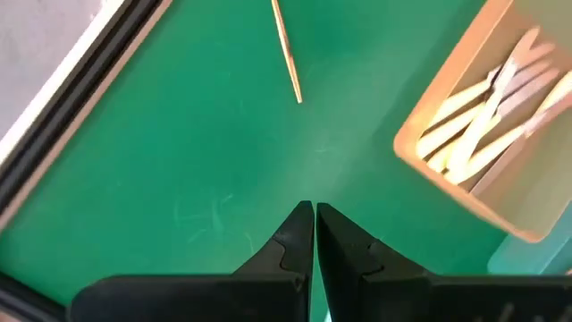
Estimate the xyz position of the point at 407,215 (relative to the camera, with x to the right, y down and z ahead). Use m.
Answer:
(0.147, 0.063, 0.355)

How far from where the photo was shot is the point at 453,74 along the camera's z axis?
30.4 centimetres

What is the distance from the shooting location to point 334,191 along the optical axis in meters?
0.34

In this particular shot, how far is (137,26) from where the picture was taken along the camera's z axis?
0.30 m

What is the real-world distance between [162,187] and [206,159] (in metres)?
0.06

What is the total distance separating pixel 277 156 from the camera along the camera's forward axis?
332mm

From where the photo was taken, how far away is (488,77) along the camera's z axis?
1.147 feet

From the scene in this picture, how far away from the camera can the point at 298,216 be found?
9.1cm

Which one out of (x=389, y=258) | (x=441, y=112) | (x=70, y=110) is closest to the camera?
(x=389, y=258)

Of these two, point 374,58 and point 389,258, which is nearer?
point 389,258

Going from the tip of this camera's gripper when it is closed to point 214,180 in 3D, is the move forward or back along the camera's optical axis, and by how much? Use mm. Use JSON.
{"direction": "forward", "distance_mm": 215}

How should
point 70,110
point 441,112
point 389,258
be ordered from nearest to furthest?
point 389,258, point 70,110, point 441,112

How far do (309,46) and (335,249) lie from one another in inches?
11.64

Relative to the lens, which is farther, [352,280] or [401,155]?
[401,155]

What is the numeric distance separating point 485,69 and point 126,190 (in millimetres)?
446

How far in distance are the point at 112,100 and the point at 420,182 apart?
0.37 metres

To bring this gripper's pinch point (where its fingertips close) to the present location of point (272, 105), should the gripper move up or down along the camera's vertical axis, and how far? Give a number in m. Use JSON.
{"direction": "up", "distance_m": 0.084}

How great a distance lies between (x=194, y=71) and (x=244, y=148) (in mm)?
99

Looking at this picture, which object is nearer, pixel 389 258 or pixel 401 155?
pixel 389 258

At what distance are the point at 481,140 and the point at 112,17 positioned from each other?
1.446 feet

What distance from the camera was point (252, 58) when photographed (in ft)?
1.05

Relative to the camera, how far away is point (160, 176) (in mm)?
318

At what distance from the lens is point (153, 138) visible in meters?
0.32

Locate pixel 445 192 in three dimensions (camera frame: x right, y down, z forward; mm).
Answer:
(195, 36, 358)

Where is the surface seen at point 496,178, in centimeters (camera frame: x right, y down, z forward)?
(26.5, 1.9, 36.5)

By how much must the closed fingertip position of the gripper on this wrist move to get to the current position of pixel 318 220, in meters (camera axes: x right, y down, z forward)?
(0.000, -0.001, -0.017)

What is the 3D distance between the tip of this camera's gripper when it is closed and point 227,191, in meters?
0.23
